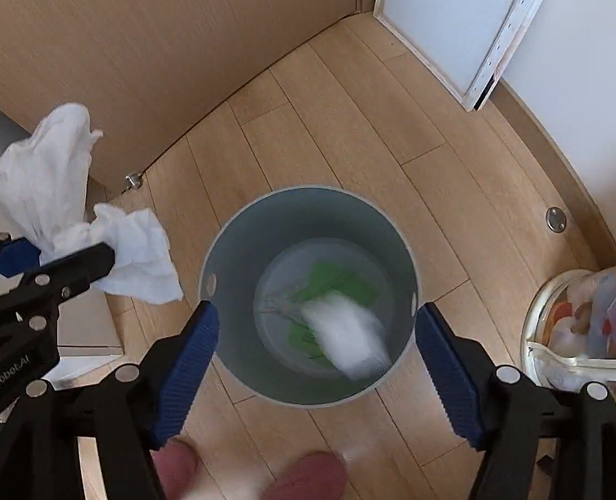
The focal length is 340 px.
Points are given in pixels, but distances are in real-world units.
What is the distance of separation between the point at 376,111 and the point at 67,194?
646mm

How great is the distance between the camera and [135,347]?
0.604m

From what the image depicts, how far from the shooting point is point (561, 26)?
0.338 meters

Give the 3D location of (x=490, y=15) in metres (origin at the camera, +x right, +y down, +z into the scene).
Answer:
(0.332, -0.419, 0.431)

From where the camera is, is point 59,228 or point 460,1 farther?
point 460,1

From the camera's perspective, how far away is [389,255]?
0.410 metres

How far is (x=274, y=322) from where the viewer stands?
0.555 meters

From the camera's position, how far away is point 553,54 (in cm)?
39.5

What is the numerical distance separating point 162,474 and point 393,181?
0.744m

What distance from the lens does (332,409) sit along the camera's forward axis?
541 millimetres

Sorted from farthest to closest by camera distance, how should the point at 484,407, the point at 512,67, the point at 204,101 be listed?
1. the point at 204,101
2. the point at 512,67
3. the point at 484,407

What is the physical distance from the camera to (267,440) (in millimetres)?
538

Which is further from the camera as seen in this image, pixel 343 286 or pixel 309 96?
pixel 309 96

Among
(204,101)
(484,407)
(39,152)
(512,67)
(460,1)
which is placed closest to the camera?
(484,407)

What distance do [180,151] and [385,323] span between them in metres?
0.554

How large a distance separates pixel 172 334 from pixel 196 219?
0.232m

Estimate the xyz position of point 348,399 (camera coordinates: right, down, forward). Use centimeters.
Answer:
(3.5, 13.6, 28.2)

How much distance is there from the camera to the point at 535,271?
0.544 meters

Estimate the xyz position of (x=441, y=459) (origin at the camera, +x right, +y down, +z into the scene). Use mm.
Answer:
(239, 391, 495)

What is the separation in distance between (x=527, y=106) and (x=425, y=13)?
30.4 centimetres

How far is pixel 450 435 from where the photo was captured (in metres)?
0.503

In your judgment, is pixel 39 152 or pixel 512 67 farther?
pixel 512 67

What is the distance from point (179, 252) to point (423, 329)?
60.3cm
